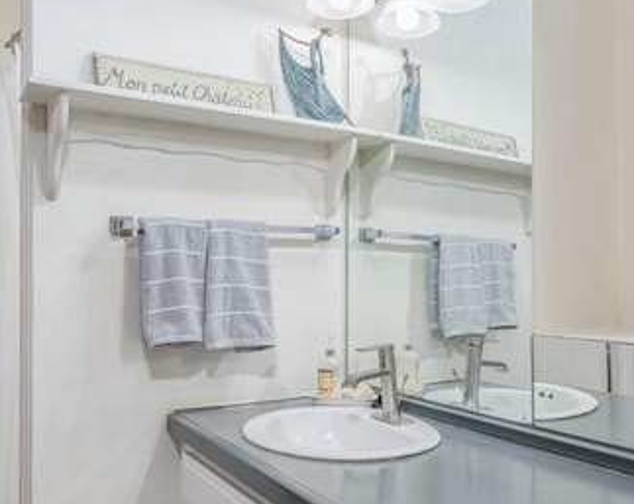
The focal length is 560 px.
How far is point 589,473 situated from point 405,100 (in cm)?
113

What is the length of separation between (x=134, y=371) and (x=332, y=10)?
125 centimetres

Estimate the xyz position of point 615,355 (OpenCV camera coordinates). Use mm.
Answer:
(603, 223, 1294)

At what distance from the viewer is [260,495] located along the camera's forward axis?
109cm

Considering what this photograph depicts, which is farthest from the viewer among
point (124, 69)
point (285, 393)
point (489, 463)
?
point (285, 393)

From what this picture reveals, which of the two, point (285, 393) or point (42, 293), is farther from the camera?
point (285, 393)

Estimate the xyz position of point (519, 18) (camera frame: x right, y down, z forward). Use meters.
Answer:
(0.47, -0.57, 1.54)

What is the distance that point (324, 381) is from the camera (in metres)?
1.74

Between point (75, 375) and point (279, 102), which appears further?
point (279, 102)

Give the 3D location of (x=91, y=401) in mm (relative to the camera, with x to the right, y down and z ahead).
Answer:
(-592, 391, 1374)

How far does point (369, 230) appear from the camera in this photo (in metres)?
1.85

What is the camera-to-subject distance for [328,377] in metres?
1.74

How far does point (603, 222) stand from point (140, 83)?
124 centimetres

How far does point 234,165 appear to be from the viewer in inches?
64.6

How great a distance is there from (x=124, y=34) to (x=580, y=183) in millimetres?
1234

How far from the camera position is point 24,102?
4.32ft

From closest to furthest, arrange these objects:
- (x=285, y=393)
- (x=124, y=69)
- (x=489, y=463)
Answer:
(x=489, y=463) < (x=124, y=69) < (x=285, y=393)

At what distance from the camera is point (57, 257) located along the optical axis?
134 cm

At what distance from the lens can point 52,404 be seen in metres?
1.31

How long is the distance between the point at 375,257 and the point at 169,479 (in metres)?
0.92

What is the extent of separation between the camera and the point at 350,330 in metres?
1.85

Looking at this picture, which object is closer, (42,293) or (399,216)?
(42,293)

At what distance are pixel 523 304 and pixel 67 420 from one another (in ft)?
3.91
